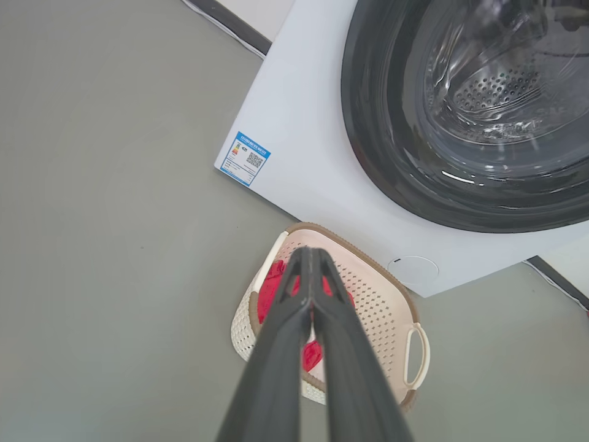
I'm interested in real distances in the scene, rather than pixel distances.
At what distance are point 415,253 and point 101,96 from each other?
0.706m

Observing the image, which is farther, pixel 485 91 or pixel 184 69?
pixel 184 69

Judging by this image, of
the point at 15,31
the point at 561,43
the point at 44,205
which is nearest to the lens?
the point at 561,43

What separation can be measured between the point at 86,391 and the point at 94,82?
1.784 feet

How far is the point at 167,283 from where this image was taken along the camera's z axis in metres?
0.477

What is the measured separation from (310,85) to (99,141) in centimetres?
38.5

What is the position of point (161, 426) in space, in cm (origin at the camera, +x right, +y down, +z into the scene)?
(-17.0, 26.4, 39.3)

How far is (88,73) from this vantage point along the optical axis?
596 millimetres

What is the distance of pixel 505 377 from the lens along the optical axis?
763mm

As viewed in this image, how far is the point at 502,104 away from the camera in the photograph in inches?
16.22

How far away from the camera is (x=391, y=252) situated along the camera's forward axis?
65.2 cm

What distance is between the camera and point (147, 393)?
0.402m

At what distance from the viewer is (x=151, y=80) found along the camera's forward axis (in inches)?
26.01

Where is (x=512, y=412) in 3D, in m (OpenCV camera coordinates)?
(0.550, 0.488, 0.716)

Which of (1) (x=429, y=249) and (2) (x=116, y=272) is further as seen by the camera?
(1) (x=429, y=249)

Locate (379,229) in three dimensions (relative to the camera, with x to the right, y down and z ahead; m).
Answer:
(0.175, 0.019, 0.613)

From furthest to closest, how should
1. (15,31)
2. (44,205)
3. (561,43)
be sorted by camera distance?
(15,31) > (44,205) > (561,43)

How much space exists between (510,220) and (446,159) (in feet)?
0.502

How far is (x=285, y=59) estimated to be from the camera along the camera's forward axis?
0.423 meters

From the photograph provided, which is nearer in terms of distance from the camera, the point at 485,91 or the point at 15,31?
the point at 485,91

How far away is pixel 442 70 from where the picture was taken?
0.397 meters

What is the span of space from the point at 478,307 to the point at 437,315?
0.208 metres

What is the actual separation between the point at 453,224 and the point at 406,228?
91 millimetres
